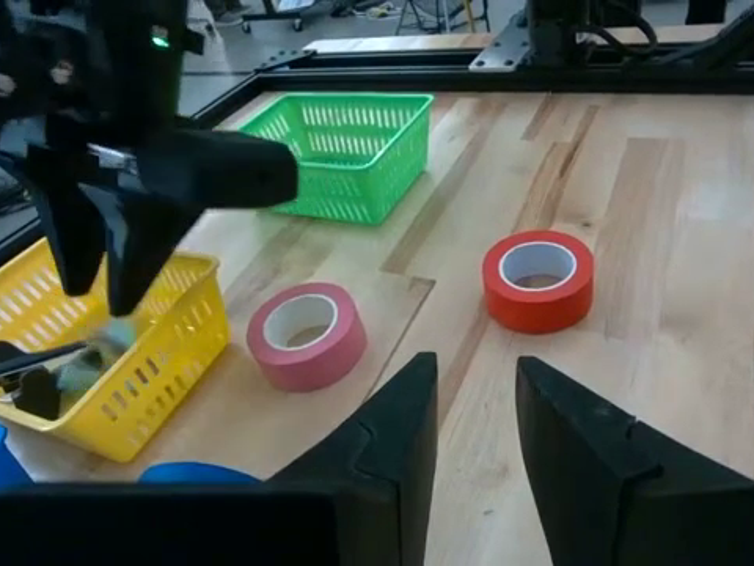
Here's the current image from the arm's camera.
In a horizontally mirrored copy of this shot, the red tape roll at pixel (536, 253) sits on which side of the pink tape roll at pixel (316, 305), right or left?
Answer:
left
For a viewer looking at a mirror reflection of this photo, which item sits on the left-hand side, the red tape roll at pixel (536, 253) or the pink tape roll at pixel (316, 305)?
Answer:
the red tape roll
